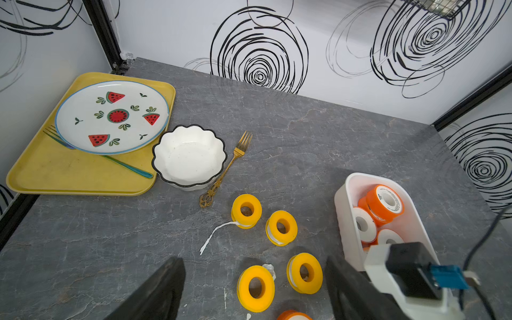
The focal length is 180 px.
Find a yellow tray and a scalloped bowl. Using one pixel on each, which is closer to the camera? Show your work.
Yellow tray: pixel (50, 169), depth ≈ 32.2 cm
Scalloped bowl: pixel (189, 154), depth ≈ 39.4 cm
Comparison: 32.2 < 39.4
Closer to the camera: yellow tray
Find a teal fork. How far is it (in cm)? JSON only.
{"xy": [50, 131], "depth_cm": 35.0}
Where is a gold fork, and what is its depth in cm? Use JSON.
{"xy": [207, 198], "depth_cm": 35.9}
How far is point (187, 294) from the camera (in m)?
0.278
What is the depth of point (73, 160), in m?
0.339
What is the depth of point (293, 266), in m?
0.310
